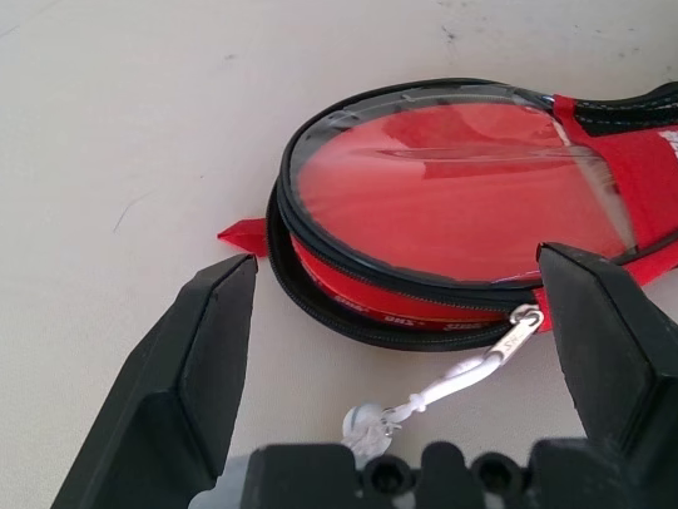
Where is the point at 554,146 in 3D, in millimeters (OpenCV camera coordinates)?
(118, -60, 264)

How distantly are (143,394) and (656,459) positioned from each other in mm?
81

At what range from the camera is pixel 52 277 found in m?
0.26

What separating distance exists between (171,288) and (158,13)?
1.008 feet

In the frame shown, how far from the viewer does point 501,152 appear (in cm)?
26.3

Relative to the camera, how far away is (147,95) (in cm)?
36.0

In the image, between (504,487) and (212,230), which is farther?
(212,230)

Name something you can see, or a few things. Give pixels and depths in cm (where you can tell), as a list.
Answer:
- ping-pong paddle (450, 203): 24.5 cm
- white zipper pull cord (455, 376)

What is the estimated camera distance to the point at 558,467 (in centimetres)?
6.2

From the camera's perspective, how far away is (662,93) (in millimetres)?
283

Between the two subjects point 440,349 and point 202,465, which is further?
point 440,349

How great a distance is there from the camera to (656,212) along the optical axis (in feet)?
0.73

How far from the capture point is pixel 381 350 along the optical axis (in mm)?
222

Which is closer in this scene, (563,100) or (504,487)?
(504,487)

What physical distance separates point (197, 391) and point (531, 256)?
18.1 centimetres

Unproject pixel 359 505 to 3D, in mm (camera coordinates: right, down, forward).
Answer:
(3, 31, 62)

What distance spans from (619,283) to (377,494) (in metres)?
0.06

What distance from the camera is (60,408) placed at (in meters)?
0.21
